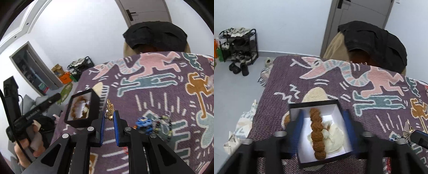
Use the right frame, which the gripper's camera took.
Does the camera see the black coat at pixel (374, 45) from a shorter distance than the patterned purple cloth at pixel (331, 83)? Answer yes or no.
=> no
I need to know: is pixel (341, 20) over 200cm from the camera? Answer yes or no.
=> no
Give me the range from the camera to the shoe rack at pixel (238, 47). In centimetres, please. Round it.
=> 127cm
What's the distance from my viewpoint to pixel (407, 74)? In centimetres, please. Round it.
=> 104cm
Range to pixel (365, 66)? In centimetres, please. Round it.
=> 42cm
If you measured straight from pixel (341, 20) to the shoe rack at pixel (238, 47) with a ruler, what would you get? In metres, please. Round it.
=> 1.52m
